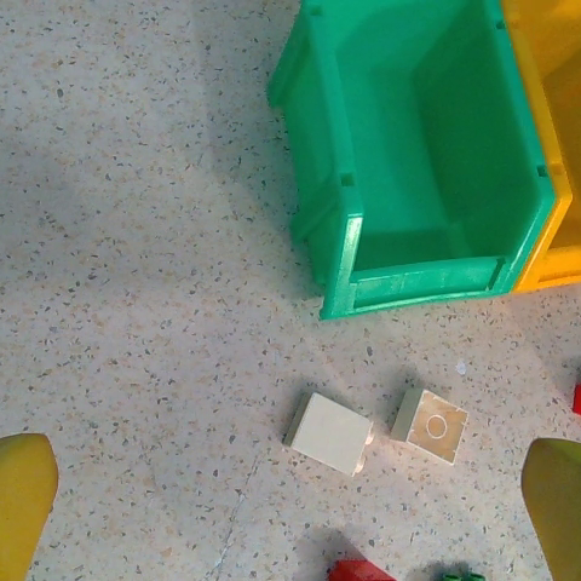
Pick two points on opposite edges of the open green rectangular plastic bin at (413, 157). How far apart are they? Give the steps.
Actual size ≈ 13.2 cm
Edges: (294, 166), (532, 125)
Apparent size = sqrt((532 - 294)^2 + (166 - 125)^2) = 242 px
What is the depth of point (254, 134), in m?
0.29
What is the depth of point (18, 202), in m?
0.25
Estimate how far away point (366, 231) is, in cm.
29.7
